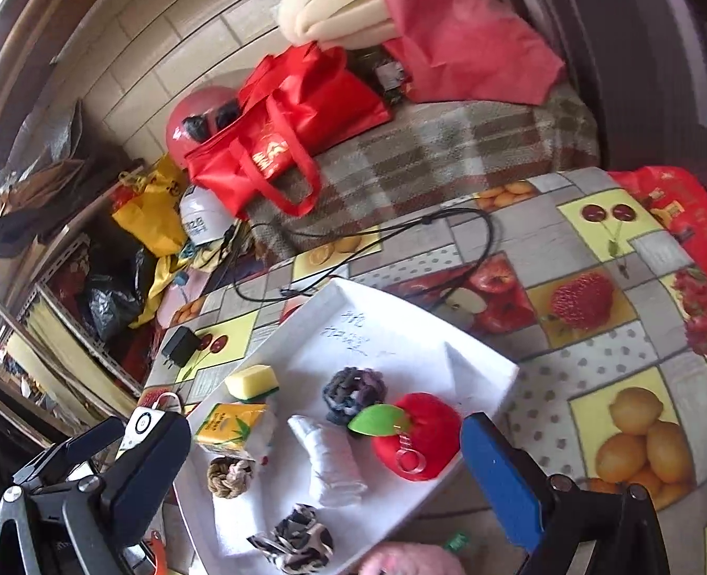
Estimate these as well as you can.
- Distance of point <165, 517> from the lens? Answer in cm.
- 26.6 cm.
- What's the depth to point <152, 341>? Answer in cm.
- 95.8 cm.
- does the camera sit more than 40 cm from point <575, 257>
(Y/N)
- N.
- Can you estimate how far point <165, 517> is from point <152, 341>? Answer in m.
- 0.846 m.
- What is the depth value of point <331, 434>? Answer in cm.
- 24.2 cm.
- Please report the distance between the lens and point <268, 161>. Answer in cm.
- 54.5 cm.
